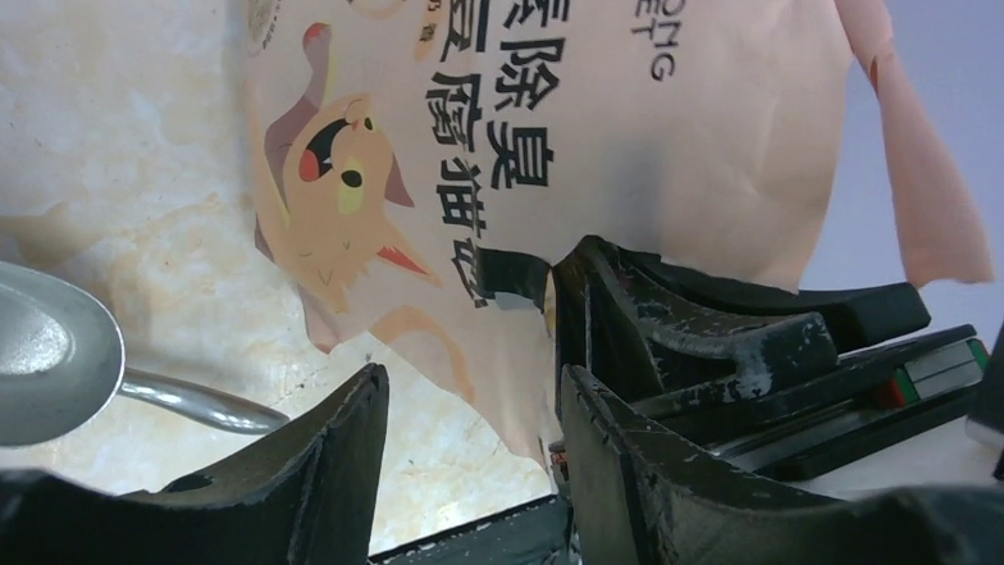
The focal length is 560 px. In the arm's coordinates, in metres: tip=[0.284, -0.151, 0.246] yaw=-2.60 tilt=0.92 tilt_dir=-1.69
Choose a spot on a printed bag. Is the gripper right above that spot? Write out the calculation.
Printed bag: at (589, 142)
Spot straight below the gripper: (228, 282)
Error right in the picture ~ 0.045 m
Error up in the picture ~ 0.064 m
Picture right, in the arm's axes = (cos(yaw), sin(yaw)) = (cos(-2.60), sin(-2.60)) = (-0.857, -0.516)
Picture up, in the arm's axes = (-sin(yaw), cos(yaw)) = (0.516, -0.857)
Move = error right * picture right + error up * picture up = 0.045 * (-0.857, -0.516) + 0.064 * (0.516, -0.857) = (-0.006, -0.078) m
Target = tip + move = (0.284, -0.151) + (-0.006, -0.078) = (0.278, -0.229) m
Distance to move = sqrt((-0.006)**2 + (-0.078)**2) = 0.078 m
Lined up (within 0.02 m)? 0.078 >= 0.02, so no
